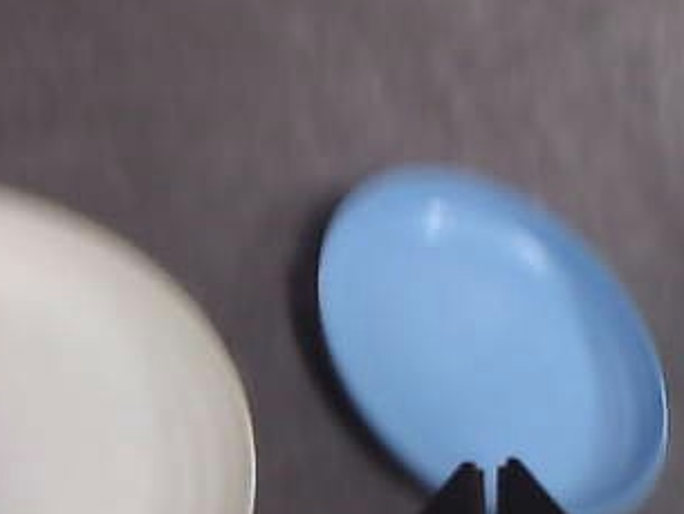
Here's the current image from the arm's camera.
> please estimate depth for the blue plate at (x=490, y=337)
(A) 1.500 metres
(B) 0.865 metres
(C) 0.498 metres
C
> Can you estimate how far the spot at pixel (x=135, y=479) is from the blue plate at (x=490, y=337)?
(A) 0.397 metres
(B) 0.190 metres
B
> The spot at pixel (x=259, y=441) is how far from the camera?
(A) 0.266 metres
(B) 0.417 metres
(C) 0.655 metres
B
> Work out which of the spot at pixel (x=135, y=479) and the spot at pixel (x=216, y=7) is closer to the camera.
(A) the spot at pixel (x=216, y=7)
(B) the spot at pixel (x=135, y=479)
B
> For this image, determine the depth of the spot at pixel (x=510, y=445).
(A) 0.288 metres
(B) 0.461 metres
B
> What is the Euclidean distance between the spot at pixel (x=359, y=230) and the spot at pixel (x=510, y=445)?
(A) 0.124 metres
(B) 0.197 metres
(C) 0.314 metres
A
> Depth of the spot at pixel (x=45, y=28) from the viewer?
(A) 0.761 metres
(B) 0.498 metres
B
